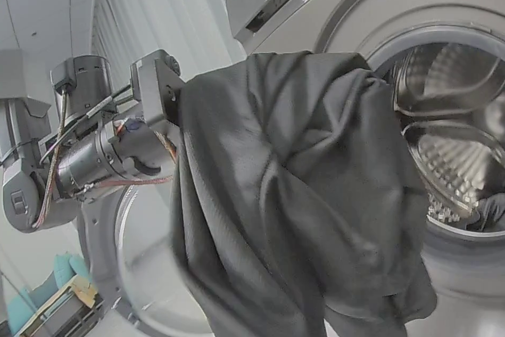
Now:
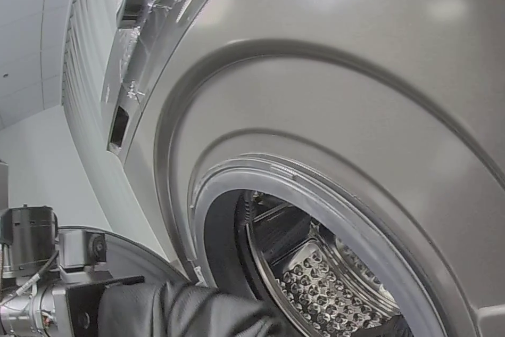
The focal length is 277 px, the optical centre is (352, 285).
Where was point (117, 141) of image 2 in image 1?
[254, 28]
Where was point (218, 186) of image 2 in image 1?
[405, 42]
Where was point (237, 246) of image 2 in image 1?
hidden
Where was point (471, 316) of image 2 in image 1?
out of view
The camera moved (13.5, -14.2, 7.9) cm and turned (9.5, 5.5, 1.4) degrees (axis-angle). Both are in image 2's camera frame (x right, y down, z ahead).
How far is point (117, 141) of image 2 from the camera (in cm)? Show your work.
Match in image 1: (254, 28)
Lens distortion: too large to triangulate
Estimated depth ≈ 29.3 cm
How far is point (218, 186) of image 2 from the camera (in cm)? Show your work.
Match in image 1: (405, 42)
Lens distortion: too large to triangulate
Estimated depth ≈ 20.4 cm
